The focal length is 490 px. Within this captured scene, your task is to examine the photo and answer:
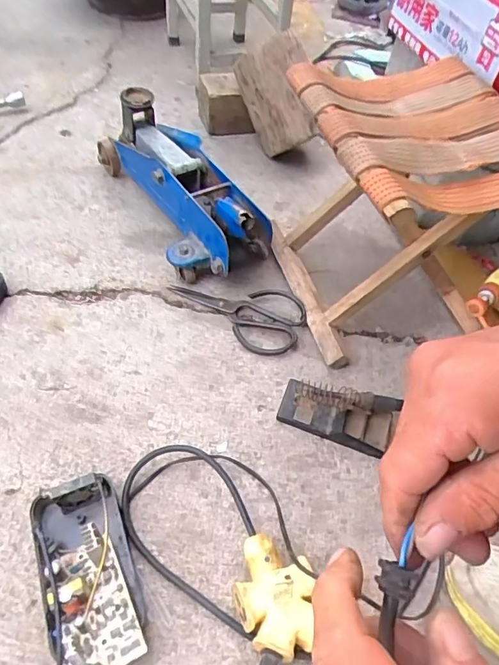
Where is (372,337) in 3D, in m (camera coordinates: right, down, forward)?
(0.190, 0.008, 0.752)

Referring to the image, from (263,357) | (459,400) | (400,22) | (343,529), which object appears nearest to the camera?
(459,400)

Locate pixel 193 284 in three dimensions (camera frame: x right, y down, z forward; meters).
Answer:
(-0.089, -0.076, 0.778)

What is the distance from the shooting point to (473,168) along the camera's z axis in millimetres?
567

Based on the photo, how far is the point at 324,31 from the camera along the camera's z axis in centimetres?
143.4

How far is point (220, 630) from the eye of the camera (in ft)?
1.655

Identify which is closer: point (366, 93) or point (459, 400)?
point (459, 400)

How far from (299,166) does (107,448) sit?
0.686 metres

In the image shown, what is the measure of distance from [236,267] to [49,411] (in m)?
0.339

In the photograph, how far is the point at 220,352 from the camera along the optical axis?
27.79 inches

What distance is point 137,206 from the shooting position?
34.68 inches

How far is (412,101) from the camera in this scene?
677 mm

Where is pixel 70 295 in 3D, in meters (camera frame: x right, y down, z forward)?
(-0.275, -0.057, 0.750)

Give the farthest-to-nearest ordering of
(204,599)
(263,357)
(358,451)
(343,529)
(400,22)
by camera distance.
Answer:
(400,22)
(263,357)
(358,451)
(343,529)
(204,599)

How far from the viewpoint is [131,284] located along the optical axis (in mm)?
774

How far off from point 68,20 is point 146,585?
126.2 cm

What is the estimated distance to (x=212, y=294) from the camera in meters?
0.775

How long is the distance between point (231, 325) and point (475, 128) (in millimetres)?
421

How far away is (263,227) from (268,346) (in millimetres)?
184

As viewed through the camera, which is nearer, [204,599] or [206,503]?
[204,599]

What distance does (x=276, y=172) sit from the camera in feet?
3.197

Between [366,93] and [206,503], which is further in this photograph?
[366,93]

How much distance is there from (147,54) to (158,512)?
1.070m
